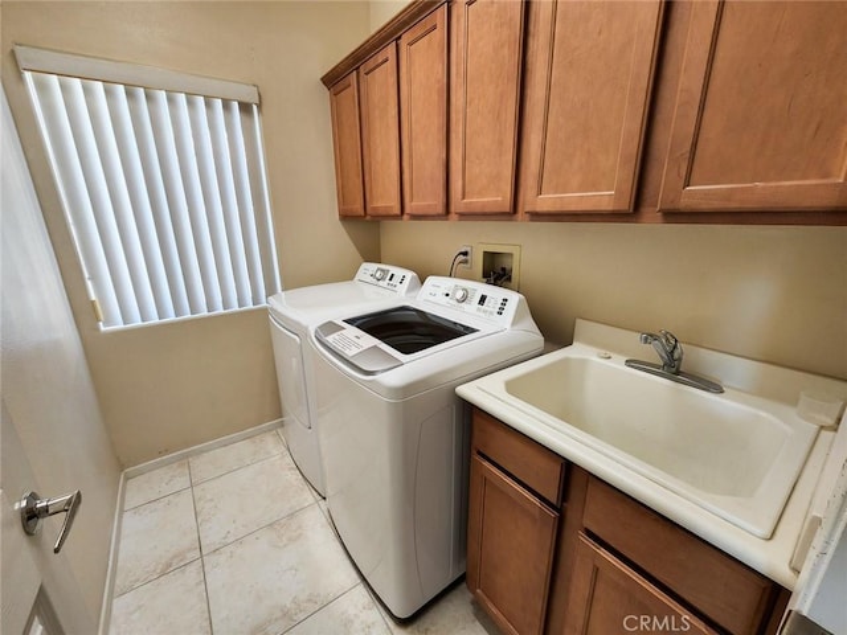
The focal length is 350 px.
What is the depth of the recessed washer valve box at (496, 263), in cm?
168.6
